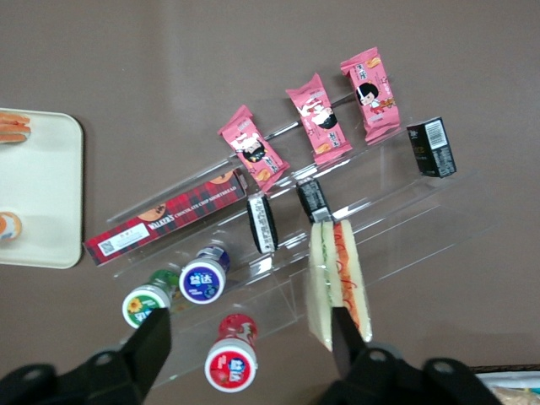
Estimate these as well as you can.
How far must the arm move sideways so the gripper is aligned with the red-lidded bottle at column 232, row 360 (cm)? Left: 3.6 cm.
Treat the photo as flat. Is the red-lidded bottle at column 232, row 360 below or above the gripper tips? Below.
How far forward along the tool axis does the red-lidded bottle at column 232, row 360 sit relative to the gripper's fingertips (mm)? Approximately 178 mm.
